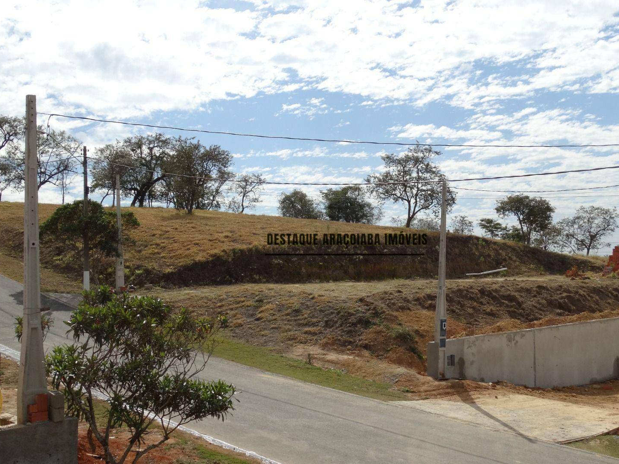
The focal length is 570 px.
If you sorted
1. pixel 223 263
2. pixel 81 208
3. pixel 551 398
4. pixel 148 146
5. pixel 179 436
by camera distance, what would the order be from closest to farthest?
1. pixel 179 436
2. pixel 551 398
3. pixel 81 208
4. pixel 223 263
5. pixel 148 146

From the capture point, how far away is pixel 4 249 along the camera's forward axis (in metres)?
38.6

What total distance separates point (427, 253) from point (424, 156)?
17.9 m

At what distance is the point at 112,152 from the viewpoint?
63912mm

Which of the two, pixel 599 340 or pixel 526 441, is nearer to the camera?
pixel 526 441

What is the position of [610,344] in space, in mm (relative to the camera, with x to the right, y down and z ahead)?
(11985, 4482, 22611)

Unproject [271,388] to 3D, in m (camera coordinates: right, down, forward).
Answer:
(-0.97, 4.06, 14.96)

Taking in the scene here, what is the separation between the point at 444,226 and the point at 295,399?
21.3ft

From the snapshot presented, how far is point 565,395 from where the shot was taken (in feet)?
58.7

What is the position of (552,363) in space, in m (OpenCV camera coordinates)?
(8.64, 4.69, 20.26)

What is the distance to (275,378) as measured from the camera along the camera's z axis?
1636cm

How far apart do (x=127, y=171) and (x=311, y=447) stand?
189 ft

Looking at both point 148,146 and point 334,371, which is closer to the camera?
point 334,371

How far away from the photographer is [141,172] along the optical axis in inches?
2501

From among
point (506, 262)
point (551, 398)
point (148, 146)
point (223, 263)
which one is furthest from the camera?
point (148, 146)

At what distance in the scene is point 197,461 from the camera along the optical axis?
27.9ft

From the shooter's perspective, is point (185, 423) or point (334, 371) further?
point (334, 371)

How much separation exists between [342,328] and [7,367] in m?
11.1

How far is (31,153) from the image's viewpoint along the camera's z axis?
7262 mm

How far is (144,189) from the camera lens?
64800 mm

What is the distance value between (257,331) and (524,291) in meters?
14.1

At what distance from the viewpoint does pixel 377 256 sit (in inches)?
1600

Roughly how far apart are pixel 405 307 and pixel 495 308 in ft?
17.5
